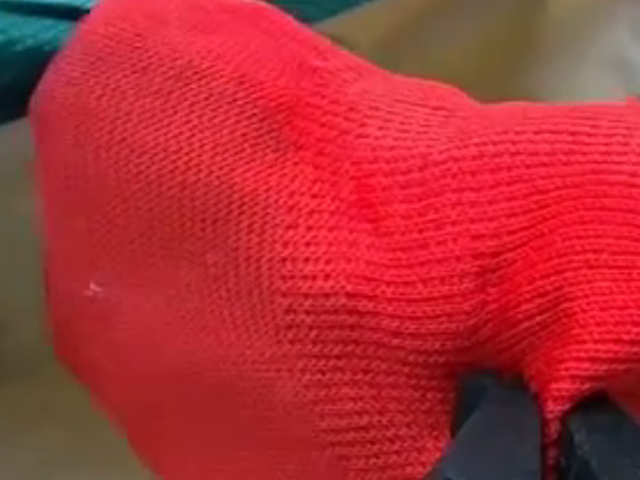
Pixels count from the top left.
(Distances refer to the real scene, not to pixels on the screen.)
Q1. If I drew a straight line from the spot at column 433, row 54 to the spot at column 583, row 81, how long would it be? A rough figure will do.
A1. Around 4 cm

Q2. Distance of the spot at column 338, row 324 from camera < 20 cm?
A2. Yes

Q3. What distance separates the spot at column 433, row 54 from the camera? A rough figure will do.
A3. Around 17 cm

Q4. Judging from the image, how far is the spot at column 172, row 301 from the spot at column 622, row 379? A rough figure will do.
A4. Around 7 cm

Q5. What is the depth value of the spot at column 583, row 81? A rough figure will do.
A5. Around 17 cm

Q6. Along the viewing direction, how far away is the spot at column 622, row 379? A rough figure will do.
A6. Around 9 cm

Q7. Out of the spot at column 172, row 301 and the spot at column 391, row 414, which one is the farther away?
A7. The spot at column 172, row 301

